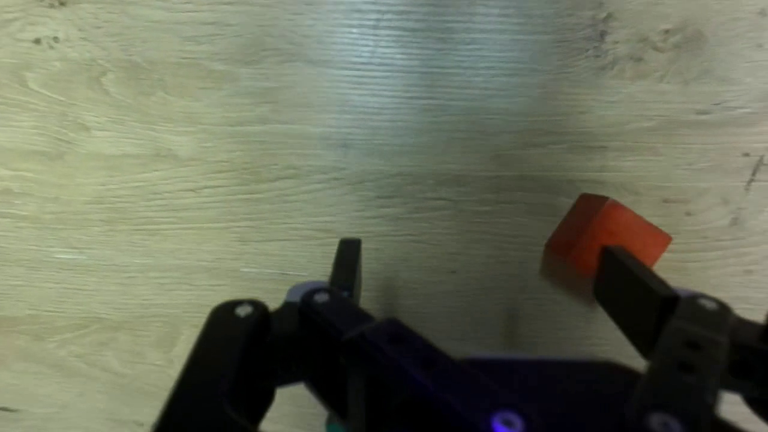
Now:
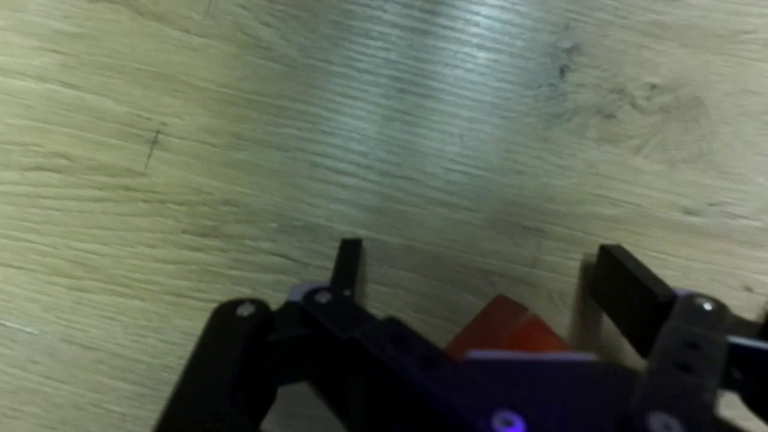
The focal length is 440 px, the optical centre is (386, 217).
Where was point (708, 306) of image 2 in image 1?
on the gripper
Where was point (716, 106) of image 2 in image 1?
[713, 34]
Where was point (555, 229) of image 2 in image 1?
[613, 144]
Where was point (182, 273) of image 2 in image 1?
[384, 223]
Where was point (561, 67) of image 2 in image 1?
[601, 33]
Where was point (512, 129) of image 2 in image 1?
[574, 84]
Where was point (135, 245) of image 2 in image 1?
[351, 212]
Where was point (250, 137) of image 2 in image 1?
[403, 129]
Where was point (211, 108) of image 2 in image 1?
[374, 117]
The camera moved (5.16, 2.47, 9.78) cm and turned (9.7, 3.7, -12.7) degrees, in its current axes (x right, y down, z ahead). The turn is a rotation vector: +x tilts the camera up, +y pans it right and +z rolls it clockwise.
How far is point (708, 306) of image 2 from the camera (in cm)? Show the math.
Match in image 1: it moves with the camera, so can't triangulate
Depth by eye ≈ 11.3 cm
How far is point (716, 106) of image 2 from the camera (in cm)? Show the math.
Match in image 1: (713, 34)
Lens distortion: small
Corrected for the turn = (713, 34) rotated by (-9.7, -3.7, 12.7) degrees = (681, 187)
Shift in y = 187 - 106 = 81 px
Pixels from centre = 187 - 217 = -30 px
Depth = (focal length · move down - pixels from centre · move ahead) / shift = (440 · 2.47 - (-30) · 9.78) / 81 = (1086.8 - (-293.4)) / 81 = 1380.2 / 81 = 17.0 cm
